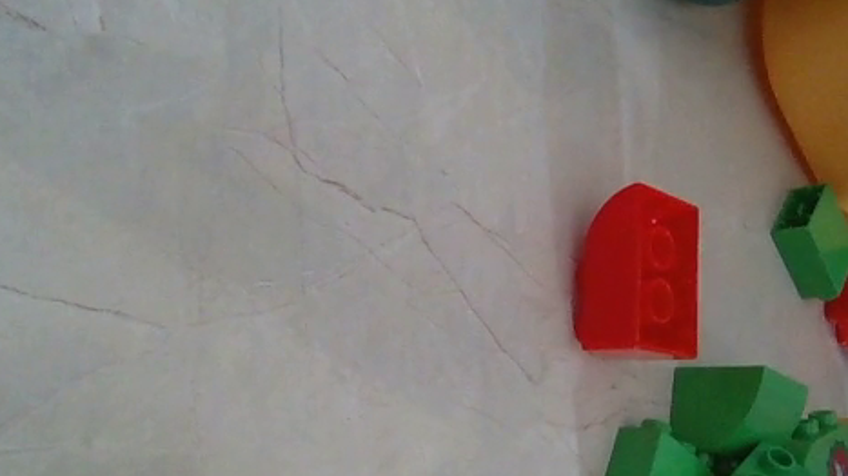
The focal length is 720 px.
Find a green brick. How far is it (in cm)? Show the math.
Position in the image: (814, 240)
Opposite edges: (792, 191), (839, 293)
Apparent size = √((839 − 792)² + (293 − 191)²) = 112 px
Physical size ≈ 4.8 cm
Depth = focal length × physical size ÷ apparent size = 720 × 4.8 ÷ 112 = 30.9 cm
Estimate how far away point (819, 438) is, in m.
0.247
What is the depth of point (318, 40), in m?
0.168
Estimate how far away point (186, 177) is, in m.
0.146
